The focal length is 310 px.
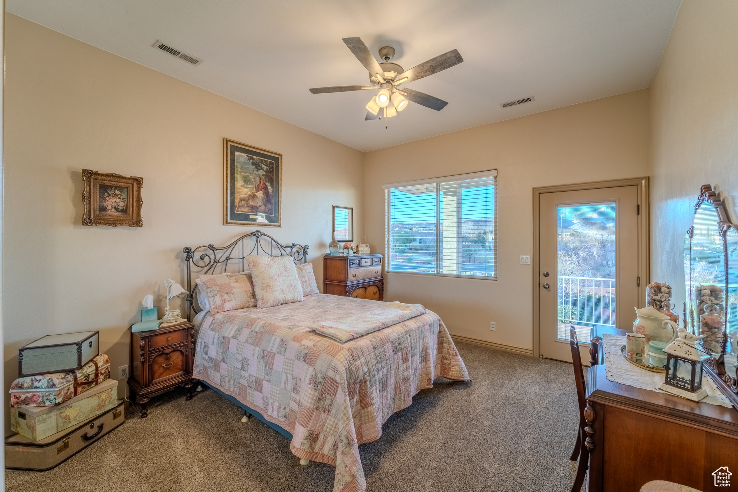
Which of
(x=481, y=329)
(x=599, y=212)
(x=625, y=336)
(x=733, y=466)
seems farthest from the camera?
(x=481, y=329)

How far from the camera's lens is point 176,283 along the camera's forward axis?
285cm

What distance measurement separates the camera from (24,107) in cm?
221

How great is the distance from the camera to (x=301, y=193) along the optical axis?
4.24 m

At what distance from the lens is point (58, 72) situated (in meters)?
2.35

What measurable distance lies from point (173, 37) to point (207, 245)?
1.86 meters

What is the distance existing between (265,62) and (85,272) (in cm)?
232

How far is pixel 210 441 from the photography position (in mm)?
2184

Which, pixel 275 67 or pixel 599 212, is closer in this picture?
pixel 275 67

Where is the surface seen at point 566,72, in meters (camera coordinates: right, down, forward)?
(1.83, -1.61, 2.84)

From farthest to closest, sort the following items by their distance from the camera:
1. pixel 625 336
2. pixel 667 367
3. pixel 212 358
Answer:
pixel 212 358 > pixel 625 336 > pixel 667 367

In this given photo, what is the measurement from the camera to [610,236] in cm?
331

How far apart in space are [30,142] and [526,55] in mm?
3905

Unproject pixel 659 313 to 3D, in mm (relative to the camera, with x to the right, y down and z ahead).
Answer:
(1461, 338, 1538)

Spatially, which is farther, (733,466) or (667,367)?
(667,367)

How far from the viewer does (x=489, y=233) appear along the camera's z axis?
4.14m

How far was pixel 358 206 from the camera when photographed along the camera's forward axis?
206 inches

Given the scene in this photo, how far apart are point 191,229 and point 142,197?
51cm

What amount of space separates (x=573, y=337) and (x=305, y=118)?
3652mm

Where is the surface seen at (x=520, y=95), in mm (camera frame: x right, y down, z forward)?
(1626, -1615, 3287)

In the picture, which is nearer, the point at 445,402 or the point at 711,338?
the point at 711,338

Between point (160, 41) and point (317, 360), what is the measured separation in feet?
9.12

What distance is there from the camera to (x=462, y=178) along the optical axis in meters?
4.30
